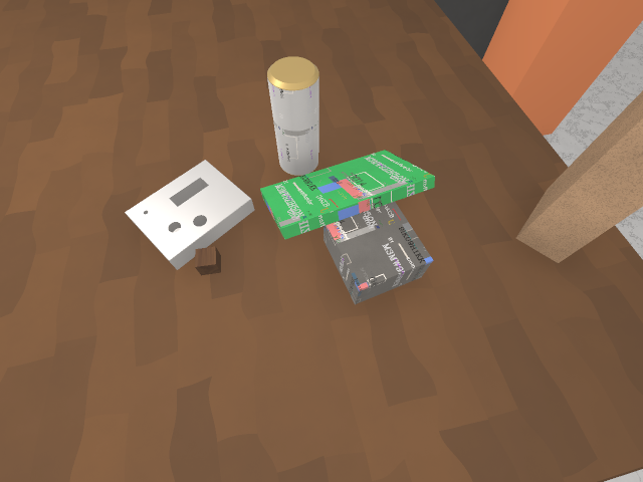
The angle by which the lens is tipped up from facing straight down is 30 deg.
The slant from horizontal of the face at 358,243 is 0 deg.
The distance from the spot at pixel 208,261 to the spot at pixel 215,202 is 76 mm.
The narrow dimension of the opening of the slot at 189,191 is 18 mm.
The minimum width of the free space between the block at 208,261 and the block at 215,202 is 7 mm.
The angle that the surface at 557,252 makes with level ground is 90 deg.
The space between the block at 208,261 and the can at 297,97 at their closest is 140 mm.
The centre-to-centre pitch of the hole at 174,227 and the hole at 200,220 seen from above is 28 mm.
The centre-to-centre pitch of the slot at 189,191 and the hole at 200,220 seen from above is 46 mm.
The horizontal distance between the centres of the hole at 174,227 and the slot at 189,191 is 50 mm.
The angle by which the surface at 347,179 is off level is 27 deg.
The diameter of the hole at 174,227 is 14 mm.
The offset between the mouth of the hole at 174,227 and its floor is 13 mm.
